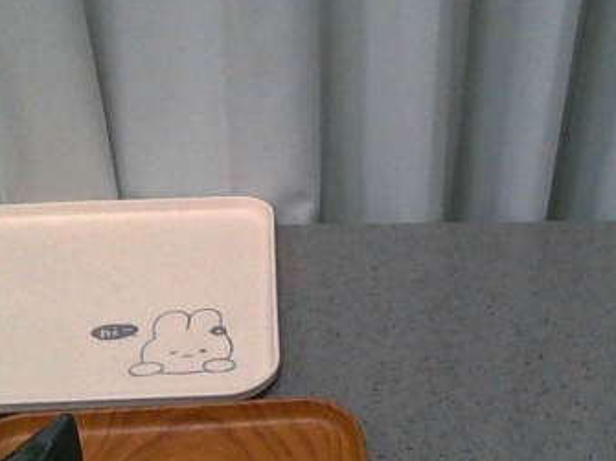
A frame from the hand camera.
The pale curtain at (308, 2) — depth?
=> Around 57.5cm.
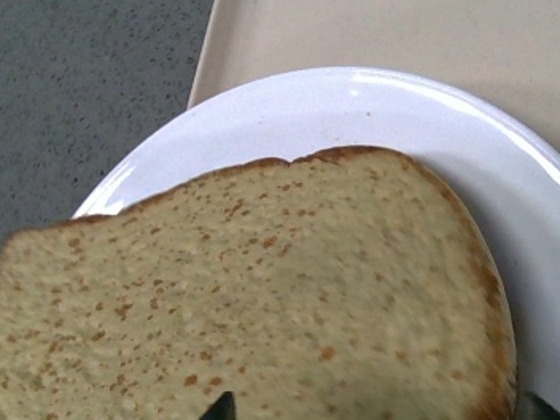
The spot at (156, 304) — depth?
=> Around 16.0cm.
